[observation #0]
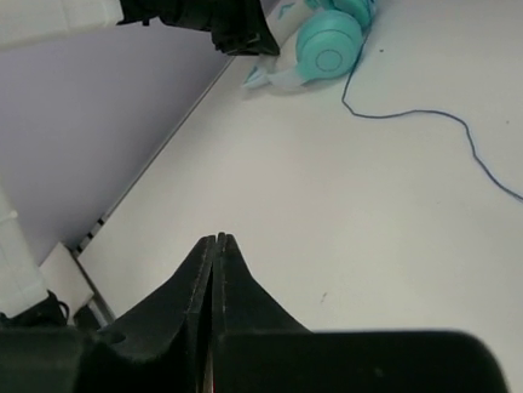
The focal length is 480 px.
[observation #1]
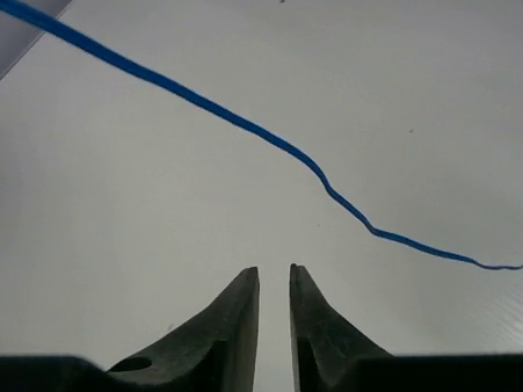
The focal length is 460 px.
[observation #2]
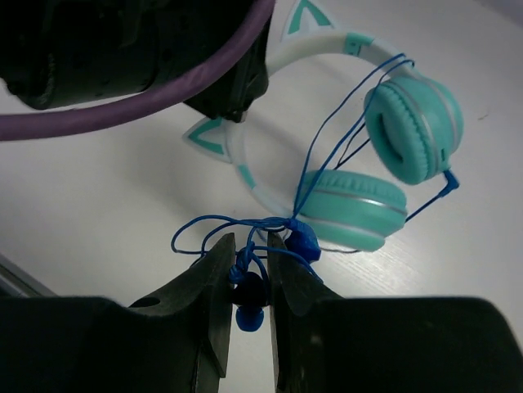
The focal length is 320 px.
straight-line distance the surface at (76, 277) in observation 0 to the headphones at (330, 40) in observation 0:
0.503 m
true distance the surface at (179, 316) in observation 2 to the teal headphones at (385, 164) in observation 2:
0.272 m
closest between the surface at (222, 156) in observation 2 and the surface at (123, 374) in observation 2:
The surface at (123, 374) in observation 2
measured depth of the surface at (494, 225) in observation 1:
0.290 m
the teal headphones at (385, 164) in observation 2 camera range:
0.281 m
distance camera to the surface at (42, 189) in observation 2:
0.382 m
